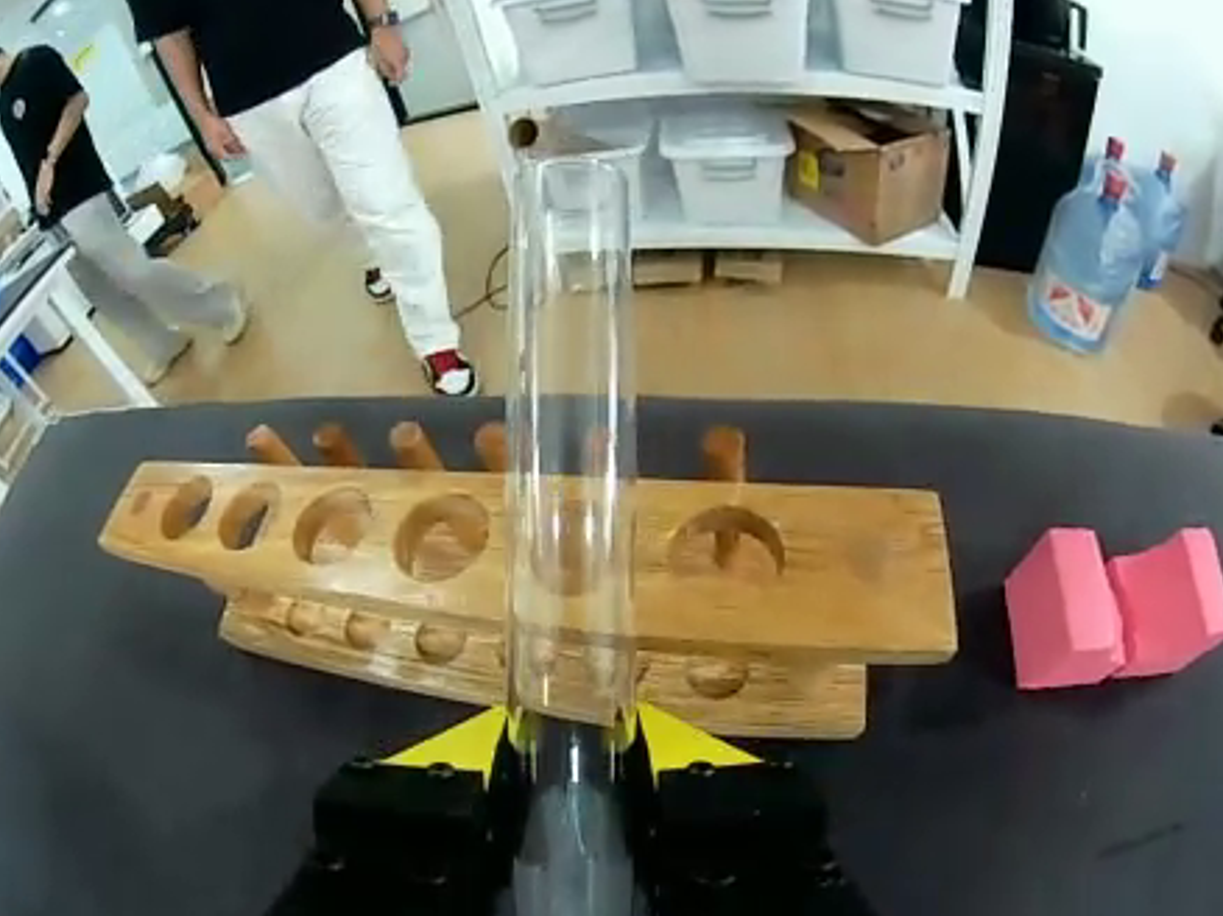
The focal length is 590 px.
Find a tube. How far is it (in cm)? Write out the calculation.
Pixel: (573, 403)
Endpoints: (506, 640), (632, 640)
Apparent size = 632 − 506 = 126 px
Real size ≈ 2.2 cm
Distance from the camera = focal length × real size / apparent size = 590 × 2.2 / 126 = 10.3 cm
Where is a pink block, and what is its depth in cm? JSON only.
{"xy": [1056, 593], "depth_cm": 13.7}
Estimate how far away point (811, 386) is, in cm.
121.8
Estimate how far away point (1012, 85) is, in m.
0.873
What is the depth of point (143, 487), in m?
0.159
